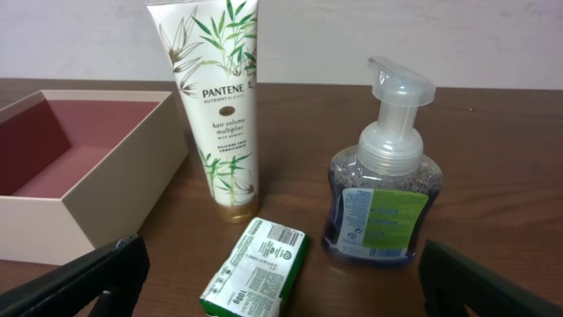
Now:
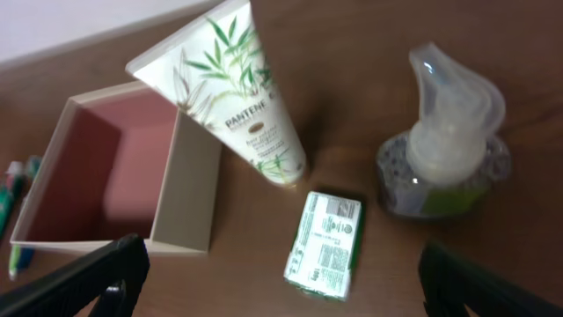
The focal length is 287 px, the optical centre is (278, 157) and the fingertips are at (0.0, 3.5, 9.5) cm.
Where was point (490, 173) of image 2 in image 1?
[427, 182]
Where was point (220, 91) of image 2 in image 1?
[210, 59]
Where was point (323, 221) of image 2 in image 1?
[262, 245]
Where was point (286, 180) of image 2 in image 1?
[233, 202]
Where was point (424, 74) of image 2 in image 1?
[377, 73]
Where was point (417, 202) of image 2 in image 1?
[362, 209]
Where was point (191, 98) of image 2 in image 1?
[184, 51]
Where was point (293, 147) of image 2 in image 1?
[251, 159]
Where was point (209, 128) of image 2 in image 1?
[185, 91]
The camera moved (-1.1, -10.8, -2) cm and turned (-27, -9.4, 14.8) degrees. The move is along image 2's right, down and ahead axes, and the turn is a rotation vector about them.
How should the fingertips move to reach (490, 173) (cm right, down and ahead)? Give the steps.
Same point in image 1: (427, 182)
Lens distortion: small
Corrected for the turn = (427, 182) rotated by (27, 9.4, -14.8) degrees = (498, -21)
Parallax in y = -21 - 173 = -194 px
Pixels from centre = -21 - 157 = -178 px
Depth = (focal length × move down - pixels from centre × move ahead) / parallax = (287 × (-10.8) - (-178) × (-2)) / (-194) = (-3099.6 - 356) / (-194) = -3455.6 / (-194) = 17.8 cm
Right of the camera ≈ 13.3 cm
Down from the camera ≈ 1.0 cm
From the fingertips = (right, down, depth) - fingertips = (13.3, 1.0, 17.8) - (0.0, 3.5, 9.5) = (13.3, -2.5, 8.3) cm
Would the fingertips close on that exact spot? no
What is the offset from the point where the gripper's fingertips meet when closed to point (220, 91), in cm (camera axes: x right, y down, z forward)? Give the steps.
Same point in image 1: (210, 59)
Lens distortion: small
Corrected for the turn = (210, 59) rotated by (27, 9.4, -14.8) degrees = (195, -104)
Parallax in y = -104 - 91 = -195 px
Pixels from centre = -104 - 157 = -261 px
Depth = (focal length × move down - pixels from centre × move ahead) / parallax = (287 × (-10.8) - (-261) × (-2)) / (-195) = (-3099.6 - 522) / (-195) = -3621.6 / (-195) = 18.6 cm
Right of the camera = (x - centre x) × depth / focal length = (220 - 278) × 18.6 / 287 = -3.8 cm
Down from the camera = (y - centre y) × depth / focal length = (91 - 157) × 18.6 / 287 = -4.3 cm
From the fingertips = (right, down, depth) - fingertips = (-3.8, -4.3, 18.6) - (0.0, 3.5, 9.5) = (-3.8, -7.8, 9.1) cm
Would the fingertips close on that exact spot? no
